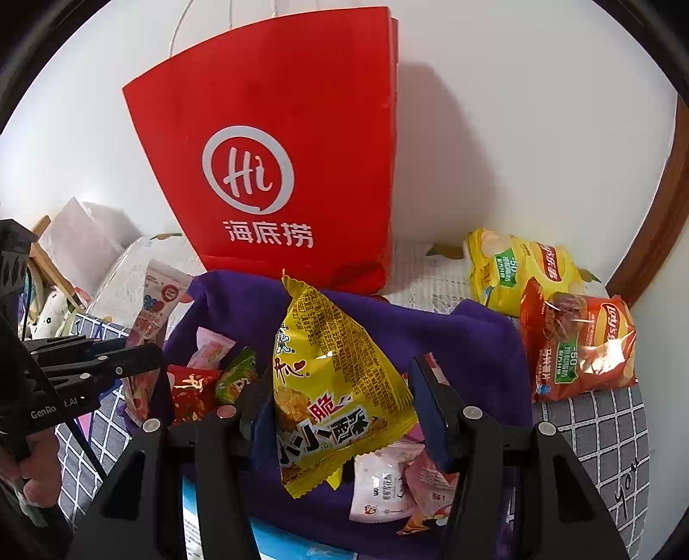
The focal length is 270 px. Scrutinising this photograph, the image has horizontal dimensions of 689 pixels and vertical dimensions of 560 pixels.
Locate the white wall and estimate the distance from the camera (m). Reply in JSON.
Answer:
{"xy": [517, 108], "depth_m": 0.196}

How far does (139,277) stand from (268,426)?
16.39 inches

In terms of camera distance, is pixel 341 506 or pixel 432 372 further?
pixel 341 506

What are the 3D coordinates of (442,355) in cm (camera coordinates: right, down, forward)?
(8.6, 5.8, 23.3)

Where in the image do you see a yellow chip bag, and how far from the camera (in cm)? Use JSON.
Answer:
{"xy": [517, 272], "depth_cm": 24.4}

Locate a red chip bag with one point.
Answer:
(577, 345)

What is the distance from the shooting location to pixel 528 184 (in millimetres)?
264

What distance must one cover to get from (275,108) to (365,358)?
0.16 m

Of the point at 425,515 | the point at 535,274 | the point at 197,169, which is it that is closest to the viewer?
the point at 425,515

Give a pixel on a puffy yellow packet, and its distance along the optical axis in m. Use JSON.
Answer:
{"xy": [332, 388], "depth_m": 0.091}

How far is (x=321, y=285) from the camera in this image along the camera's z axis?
27.7 cm

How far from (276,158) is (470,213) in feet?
0.85

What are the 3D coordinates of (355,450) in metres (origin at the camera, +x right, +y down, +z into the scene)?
(0.002, 0.065, 0.095)

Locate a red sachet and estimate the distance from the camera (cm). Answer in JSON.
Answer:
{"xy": [190, 392], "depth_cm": 17.9}

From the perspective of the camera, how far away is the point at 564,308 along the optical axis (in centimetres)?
19.0

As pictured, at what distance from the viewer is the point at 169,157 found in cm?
17.2

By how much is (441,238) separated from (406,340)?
18.0 centimetres

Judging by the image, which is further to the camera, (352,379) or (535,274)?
(535,274)

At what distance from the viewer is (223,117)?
0.14 meters

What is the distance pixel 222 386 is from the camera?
174 mm

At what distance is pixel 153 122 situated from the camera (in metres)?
0.14

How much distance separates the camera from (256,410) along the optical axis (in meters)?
0.08
